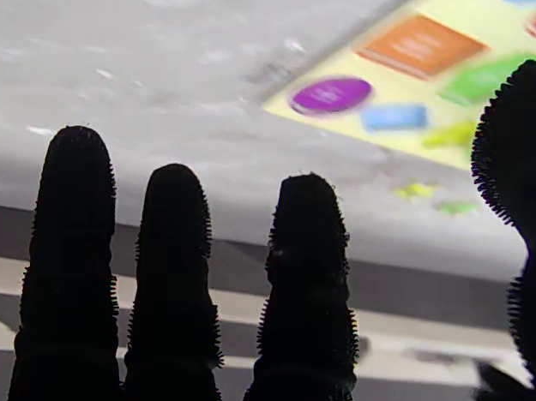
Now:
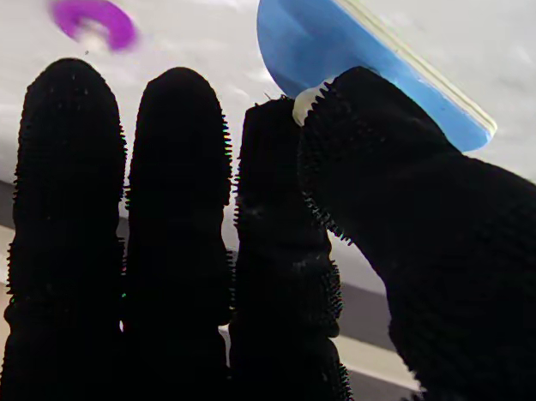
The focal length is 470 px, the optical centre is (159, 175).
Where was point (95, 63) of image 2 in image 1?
out of view
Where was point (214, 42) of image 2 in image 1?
out of view
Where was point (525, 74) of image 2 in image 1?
out of view
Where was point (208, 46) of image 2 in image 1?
out of view
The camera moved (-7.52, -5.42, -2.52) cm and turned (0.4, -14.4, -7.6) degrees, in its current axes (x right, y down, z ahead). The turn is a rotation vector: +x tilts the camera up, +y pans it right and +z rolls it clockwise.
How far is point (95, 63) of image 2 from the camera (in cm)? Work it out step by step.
Same point in image 1: out of view, so can't triangulate
Depth ≈ 26.2 cm
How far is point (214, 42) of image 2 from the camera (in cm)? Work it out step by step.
Same point in image 1: out of view, so can't triangulate
Depth ≈ 21.6 cm
